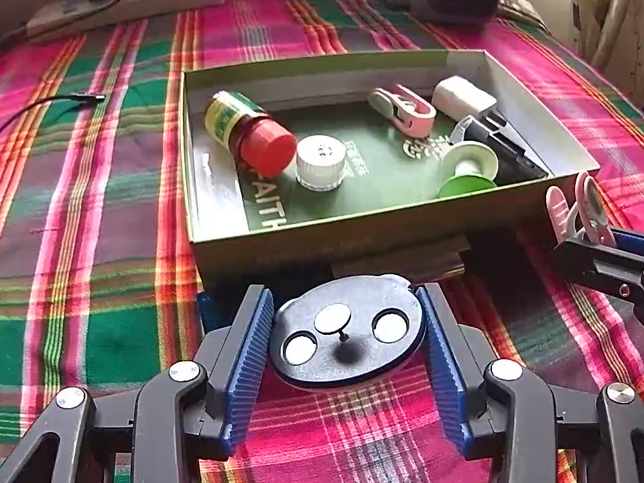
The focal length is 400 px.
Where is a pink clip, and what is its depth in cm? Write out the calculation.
Position in the image: (400, 104)
Edge pixels: (380, 87), (431, 130)
Span in pixels = √((431 - 380)² + (130 - 87)²) = 67 px
True span ≈ 4.7 cm
Distance from the camera = focal length × true span / span in pixels = 400 × 4.7 / 67 = 28.1 cm
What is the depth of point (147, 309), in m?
0.164
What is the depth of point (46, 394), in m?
0.124
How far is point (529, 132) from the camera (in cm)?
27.6
